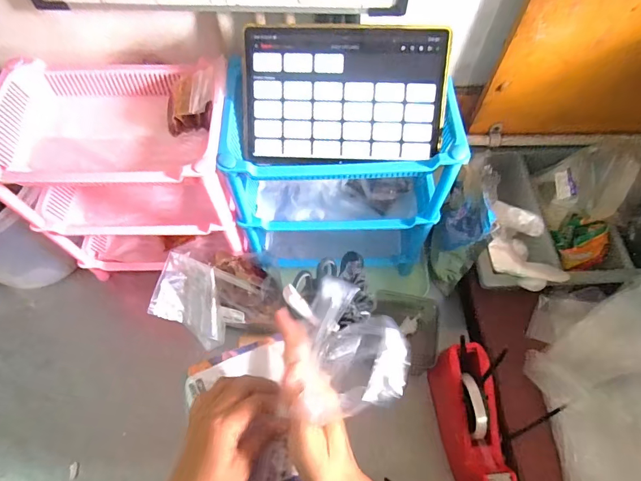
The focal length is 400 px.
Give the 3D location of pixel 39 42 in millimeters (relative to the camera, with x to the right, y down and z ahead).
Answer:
(-407, -286, 585)

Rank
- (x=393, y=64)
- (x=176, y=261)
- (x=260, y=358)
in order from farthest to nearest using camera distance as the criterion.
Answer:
(x=176, y=261) > (x=393, y=64) > (x=260, y=358)

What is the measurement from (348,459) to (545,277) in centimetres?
46.3

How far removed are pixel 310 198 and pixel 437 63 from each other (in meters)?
0.289

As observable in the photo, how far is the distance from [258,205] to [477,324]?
44.7cm

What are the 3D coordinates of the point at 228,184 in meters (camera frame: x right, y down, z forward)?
(-0.117, -0.071, 0.514)

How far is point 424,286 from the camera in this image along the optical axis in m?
0.759

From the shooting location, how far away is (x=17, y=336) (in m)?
0.740

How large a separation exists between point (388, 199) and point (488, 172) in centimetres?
21.1

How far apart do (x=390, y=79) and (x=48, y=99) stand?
18.93 inches

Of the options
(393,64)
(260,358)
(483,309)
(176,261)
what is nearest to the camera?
(260,358)

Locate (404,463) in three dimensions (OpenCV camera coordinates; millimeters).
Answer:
(135, 359, 652)

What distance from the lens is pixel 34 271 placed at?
729mm

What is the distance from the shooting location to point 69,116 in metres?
0.575

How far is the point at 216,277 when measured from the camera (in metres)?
0.645

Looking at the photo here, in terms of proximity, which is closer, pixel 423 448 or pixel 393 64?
pixel 393 64

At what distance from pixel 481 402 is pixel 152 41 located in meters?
0.705

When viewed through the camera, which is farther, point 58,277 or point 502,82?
point 58,277

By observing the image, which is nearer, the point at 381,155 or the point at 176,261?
the point at 381,155

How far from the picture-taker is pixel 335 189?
2.258 feet

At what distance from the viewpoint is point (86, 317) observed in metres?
0.756

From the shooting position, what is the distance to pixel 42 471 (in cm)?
61.5

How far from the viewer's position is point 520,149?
29.15 inches
